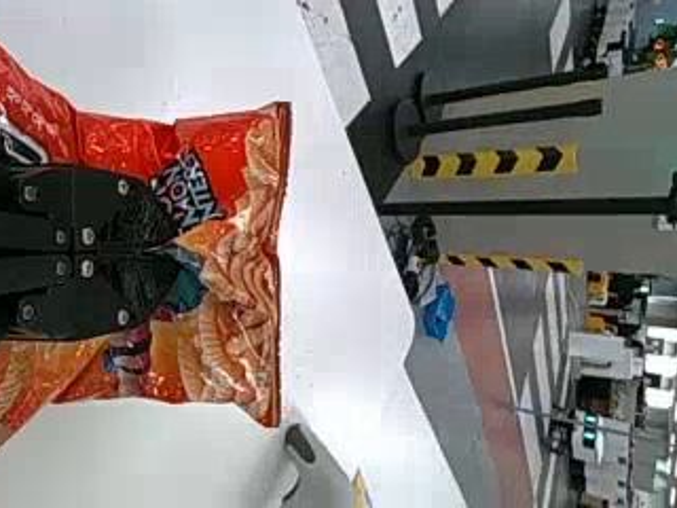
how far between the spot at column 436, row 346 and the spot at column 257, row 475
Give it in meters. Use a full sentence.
From the spot at column 436, row 346 to the spot at column 257, row 475 it is 2.664 m.
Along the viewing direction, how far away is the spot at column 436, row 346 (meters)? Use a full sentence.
The camera sees the spot at column 436, row 346 at a depth of 2.981 m.
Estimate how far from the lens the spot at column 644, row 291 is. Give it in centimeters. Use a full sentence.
The distance between the lens and the spot at column 644, row 291 is 992.4 cm.
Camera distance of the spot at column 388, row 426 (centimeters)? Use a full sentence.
The z-distance from the camera to the spot at column 388, row 426 is 78.7 cm.
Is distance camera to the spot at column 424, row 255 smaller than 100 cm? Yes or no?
no
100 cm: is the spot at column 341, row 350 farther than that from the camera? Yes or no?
no
